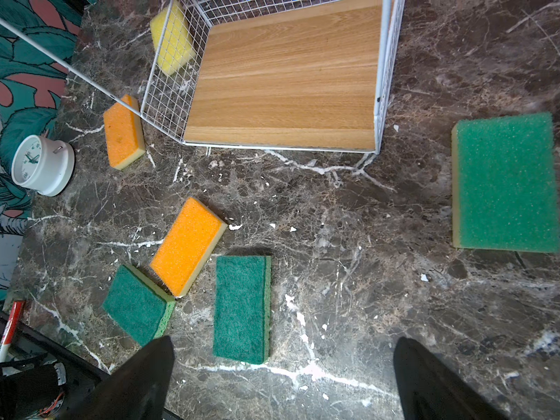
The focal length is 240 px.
**I want to know how far the white clock at (43,165) is from the camera. (in mm) Reply in plain English.**
Seen from the camera, the white clock at (43,165) lies at a depth of 463 mm.

**I want to know how far pixel (366,160) is from the camera. (in mm) Reply in plain English.**
Seen from the camera, pixel (366,160) lies at a depth of 283 mm.

**I want to know how far pixel (354,97) is from the camera. (in mm) Reply in plain English.**
Seen from the camera, pixel (354,97) lies at a depth of 289 mm.

**I want to know how far pixel (526,199) is from the camera. (in mm) Reply in plain English.**
Seen from the camera, pixel (526,199) lies at a depth of 206 mm.

**I want to know how far pixel (43,214) is from the camera. (in mm) Reply in plain English.**
Seen from the camera, pixel (43,214) lies at a depth of 521 mm.

**I want to know how far pixel (515,202) is from the camera. (in mm) Reply in plain English.**
Seen from the camera, pixel (515,202) lies at a depth of 209 mm.

**Which is farther out, pixel (81,166) or pixel (274,239)? Reply in plain English.**
Between pixel (81,166) and pixel (274,239), the greater distance from the camera belongs to pixel (81,166).

